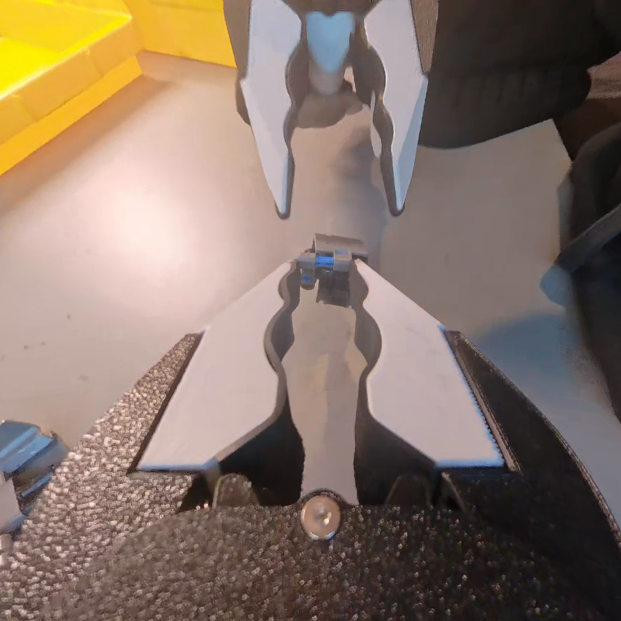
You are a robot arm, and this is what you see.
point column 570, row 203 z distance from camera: 23.1cm
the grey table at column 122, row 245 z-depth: 25.7cm
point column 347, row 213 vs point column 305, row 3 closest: point column 305, row 3
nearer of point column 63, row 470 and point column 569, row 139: point column 63, row 470
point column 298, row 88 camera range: 17.6cm
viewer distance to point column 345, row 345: 20.0cm
